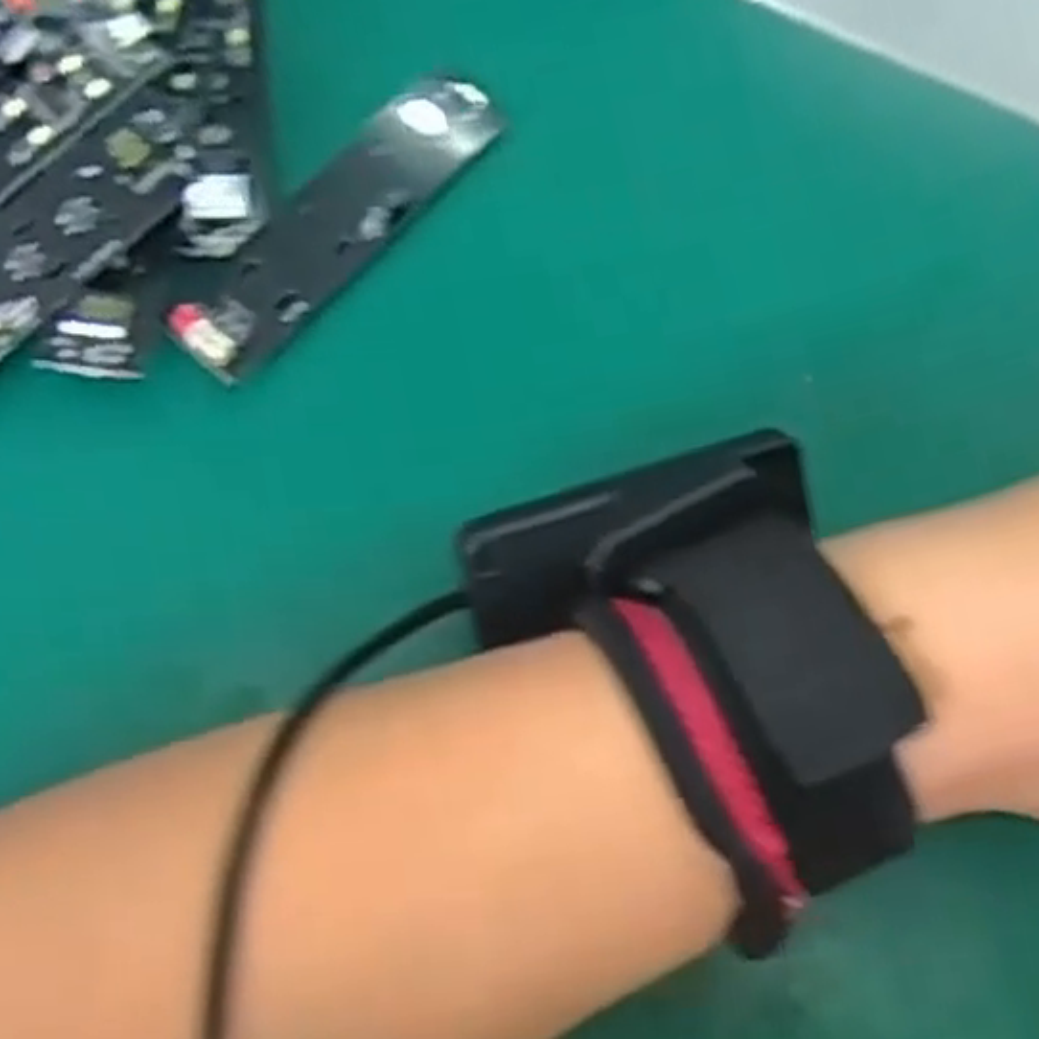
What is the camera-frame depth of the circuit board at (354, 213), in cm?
31.3
